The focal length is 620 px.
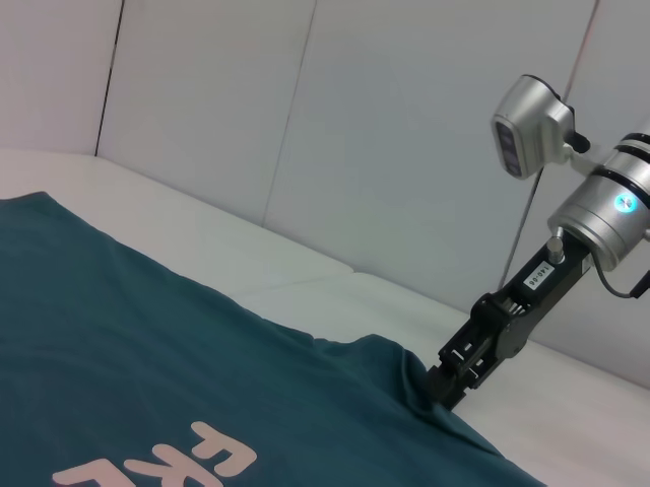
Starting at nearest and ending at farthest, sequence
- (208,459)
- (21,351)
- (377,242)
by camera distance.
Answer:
(208,459) < (21,351) < (377,242)

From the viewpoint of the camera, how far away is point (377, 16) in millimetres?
872

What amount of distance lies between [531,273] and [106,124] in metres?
0.908

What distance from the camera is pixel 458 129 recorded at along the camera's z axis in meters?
0.819

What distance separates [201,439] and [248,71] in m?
0.733

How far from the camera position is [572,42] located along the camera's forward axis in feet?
2.437

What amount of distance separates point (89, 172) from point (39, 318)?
1.926 ft

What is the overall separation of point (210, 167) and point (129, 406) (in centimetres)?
69.4

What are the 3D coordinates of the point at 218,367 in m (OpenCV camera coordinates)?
(-0.076, 0.091, 0.470)

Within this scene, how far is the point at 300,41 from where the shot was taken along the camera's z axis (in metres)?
0.937

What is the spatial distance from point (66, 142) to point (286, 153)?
421mm

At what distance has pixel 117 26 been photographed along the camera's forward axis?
1.108 metres

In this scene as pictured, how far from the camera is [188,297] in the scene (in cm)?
59.5

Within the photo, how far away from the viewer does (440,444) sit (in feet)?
1.437

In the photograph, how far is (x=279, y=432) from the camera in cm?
40.4

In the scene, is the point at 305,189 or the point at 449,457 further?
the point at 305,189

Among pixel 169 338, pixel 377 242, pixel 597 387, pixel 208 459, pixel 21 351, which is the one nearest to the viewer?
pixel 208 459

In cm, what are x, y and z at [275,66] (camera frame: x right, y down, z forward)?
(-6.7, -28.1, 96.2)

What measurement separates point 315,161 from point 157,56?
14.45 inches

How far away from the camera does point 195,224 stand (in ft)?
2.889

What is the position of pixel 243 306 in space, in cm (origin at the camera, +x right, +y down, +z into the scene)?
(-7.5, 5.9, 61.6)

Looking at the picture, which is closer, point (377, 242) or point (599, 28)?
point (599, 28)

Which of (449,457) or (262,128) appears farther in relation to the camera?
(262,128)
